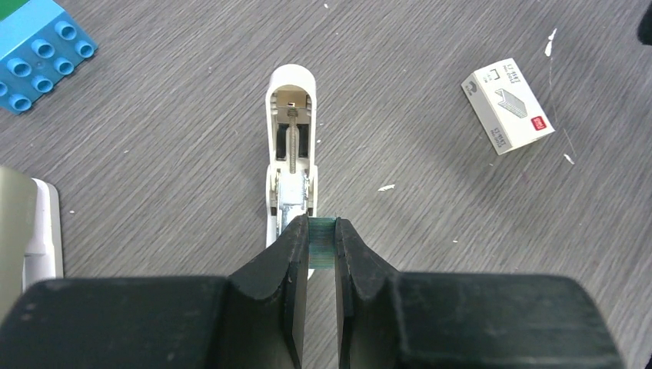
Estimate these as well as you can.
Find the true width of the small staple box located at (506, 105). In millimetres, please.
34 millimetres
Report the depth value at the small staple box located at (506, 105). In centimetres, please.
20.4 centimetres
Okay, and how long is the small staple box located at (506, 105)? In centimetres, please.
5.4 centimetres
